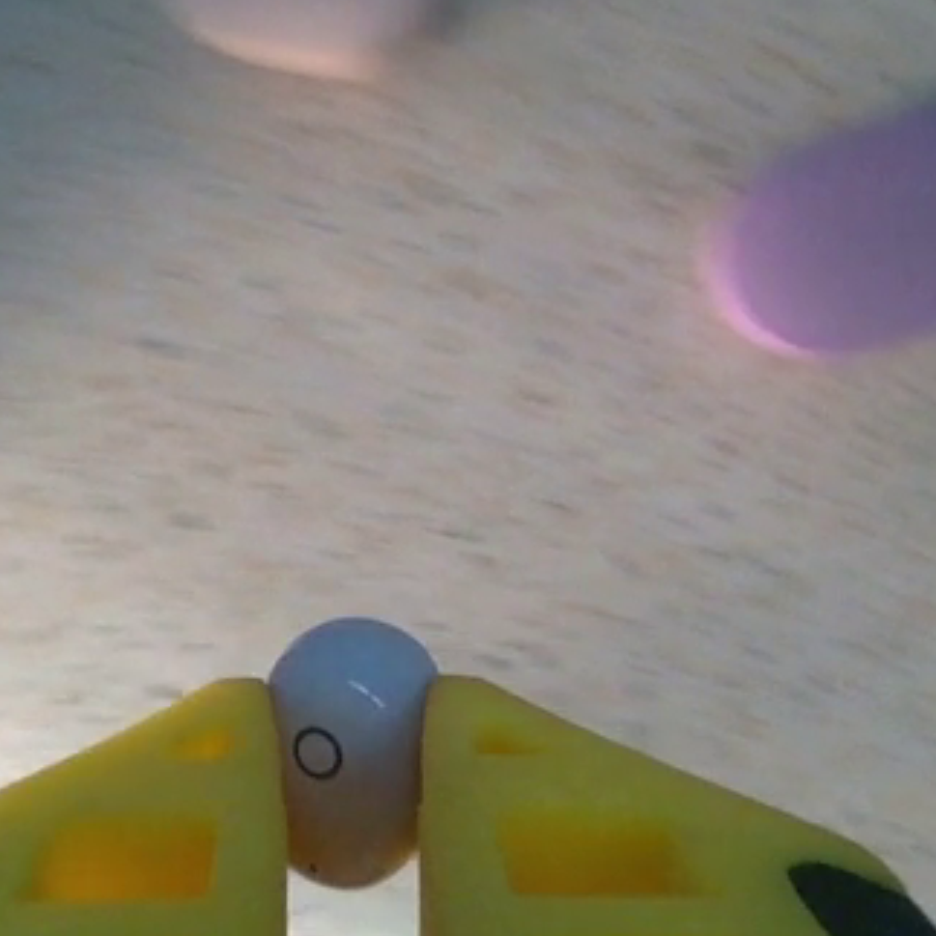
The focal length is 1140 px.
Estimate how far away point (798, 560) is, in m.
0.222
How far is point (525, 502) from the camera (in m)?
0.233
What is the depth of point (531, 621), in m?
0.231
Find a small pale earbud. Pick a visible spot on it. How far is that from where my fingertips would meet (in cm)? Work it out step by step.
Where the fingertips would meet: pixel (354, 746), depth ≈ 9.3 cm
Small pale earbud: pixel (352, 743), depth ≈ 8.6 cm
Ahead = object depth - fingertip depth = 8.6 - 9.3 = -0.7 cm
Right of the fingertips ≈ 0.0 cm
Down from the fingertips ≈ -0.3 cm
Total distance = sqrt(ahead^2 + right^2 + down^2) = sqrt((-0.7)^2 + 0.0^2 + (-0.3)^2) = 0.8 cm
